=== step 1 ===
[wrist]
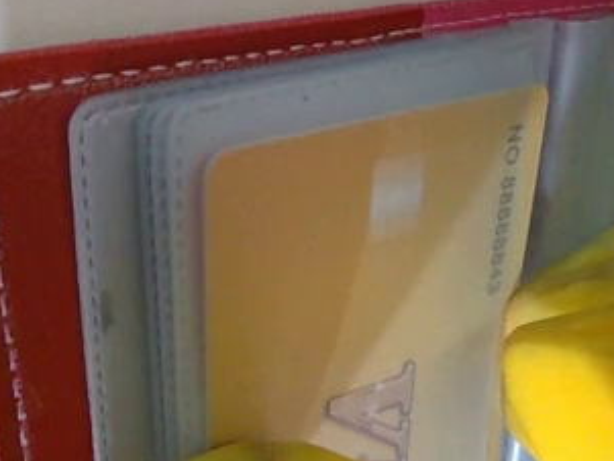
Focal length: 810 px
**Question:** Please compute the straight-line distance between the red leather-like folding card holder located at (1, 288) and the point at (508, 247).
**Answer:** 2.8 inches

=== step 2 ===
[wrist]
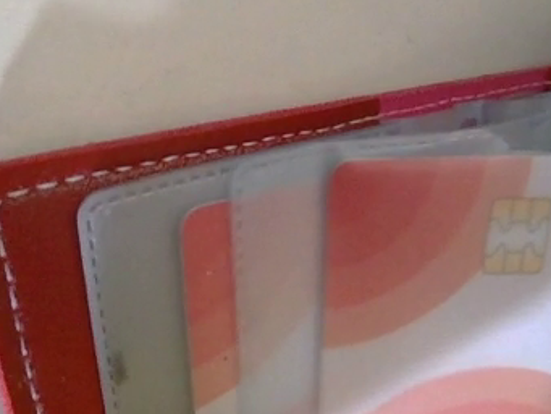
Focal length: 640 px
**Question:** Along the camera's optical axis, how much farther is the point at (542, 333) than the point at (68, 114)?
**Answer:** 1.0 inches

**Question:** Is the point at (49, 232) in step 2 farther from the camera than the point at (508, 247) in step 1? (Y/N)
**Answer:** N

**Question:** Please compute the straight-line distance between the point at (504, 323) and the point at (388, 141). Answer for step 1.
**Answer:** 1.7 inches

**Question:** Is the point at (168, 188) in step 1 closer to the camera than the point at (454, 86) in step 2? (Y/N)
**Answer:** Y

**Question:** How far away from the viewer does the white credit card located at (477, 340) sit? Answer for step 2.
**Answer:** 3.7 inches

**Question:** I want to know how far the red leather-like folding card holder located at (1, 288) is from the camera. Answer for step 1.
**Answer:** 2.9 inches

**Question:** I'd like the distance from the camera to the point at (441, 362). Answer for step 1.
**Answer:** 4.5 inches

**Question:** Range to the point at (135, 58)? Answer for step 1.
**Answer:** 3.0 inches

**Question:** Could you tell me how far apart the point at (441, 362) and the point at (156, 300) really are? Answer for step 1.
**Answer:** 1.9 inches

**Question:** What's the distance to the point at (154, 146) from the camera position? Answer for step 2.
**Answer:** 2.9 inches

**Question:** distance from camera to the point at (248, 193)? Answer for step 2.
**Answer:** 3.1 inches

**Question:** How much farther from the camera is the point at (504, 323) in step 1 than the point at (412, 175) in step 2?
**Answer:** 1.4 inches

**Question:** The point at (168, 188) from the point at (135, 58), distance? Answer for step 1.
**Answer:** 0.5 inches

